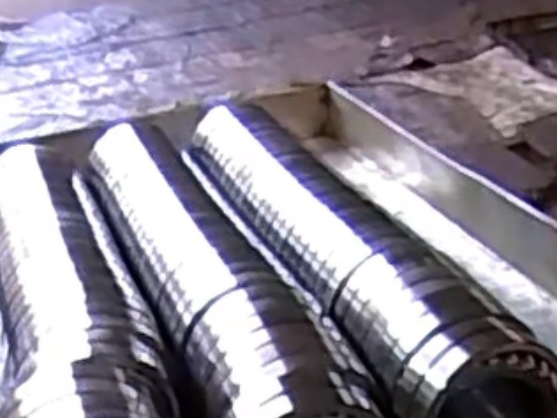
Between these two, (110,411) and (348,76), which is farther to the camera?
(348,76)

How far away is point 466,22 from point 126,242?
4.464 ft

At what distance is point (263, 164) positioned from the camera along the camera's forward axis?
1.39 meters

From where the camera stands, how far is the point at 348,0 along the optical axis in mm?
2876

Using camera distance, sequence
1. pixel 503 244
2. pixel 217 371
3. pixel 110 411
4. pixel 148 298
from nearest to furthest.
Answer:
pixel 110 411 → pixel 217 371 → pixel 148 298 → pixel 503 244

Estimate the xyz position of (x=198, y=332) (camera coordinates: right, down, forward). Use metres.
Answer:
(-0.076, 0.117, 1.057)

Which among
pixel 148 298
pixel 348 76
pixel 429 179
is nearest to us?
pixel 148 298

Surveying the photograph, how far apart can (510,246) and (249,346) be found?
17.16 inches

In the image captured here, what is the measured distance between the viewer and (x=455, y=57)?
234.5 cm

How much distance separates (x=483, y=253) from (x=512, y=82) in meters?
0.84

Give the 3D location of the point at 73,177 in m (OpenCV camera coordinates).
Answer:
(-0.261, -0.041, 1.420)

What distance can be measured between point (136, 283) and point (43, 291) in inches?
3.86

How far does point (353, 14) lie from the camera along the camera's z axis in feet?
9.10

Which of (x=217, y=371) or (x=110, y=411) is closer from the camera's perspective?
(x=110, y=411)

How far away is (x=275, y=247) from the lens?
1221mm

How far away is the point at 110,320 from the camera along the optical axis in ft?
3.41

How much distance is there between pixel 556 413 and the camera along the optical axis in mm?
962

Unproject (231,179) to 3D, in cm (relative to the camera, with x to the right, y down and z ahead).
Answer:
(-6.0, -3.9, 142.3)

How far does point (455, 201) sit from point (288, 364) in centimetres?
53.7

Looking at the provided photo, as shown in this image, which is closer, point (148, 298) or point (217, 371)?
point (217, 371)

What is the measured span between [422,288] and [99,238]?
18.03 inches

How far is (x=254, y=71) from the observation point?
2457mm

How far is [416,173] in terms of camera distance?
1504mm
